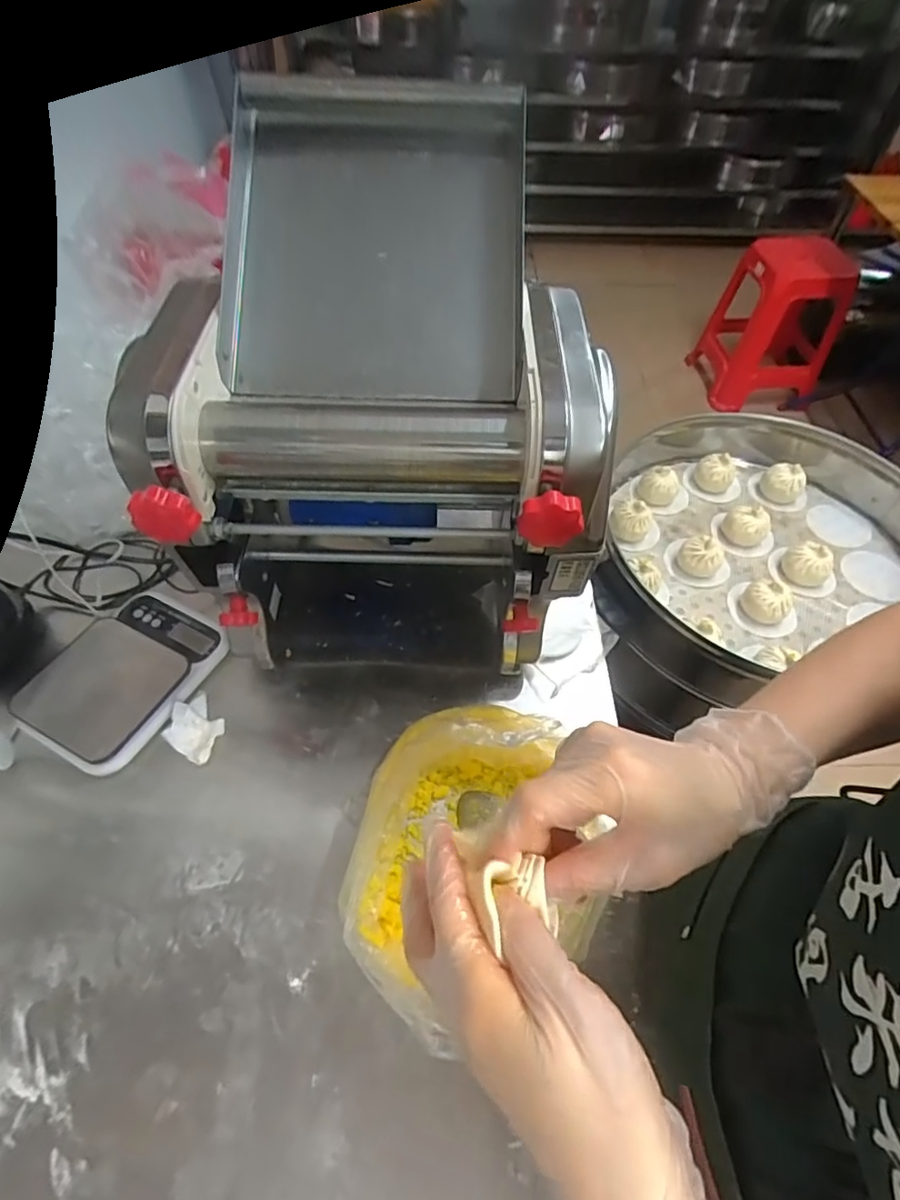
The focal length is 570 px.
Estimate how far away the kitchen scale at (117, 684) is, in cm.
64.2
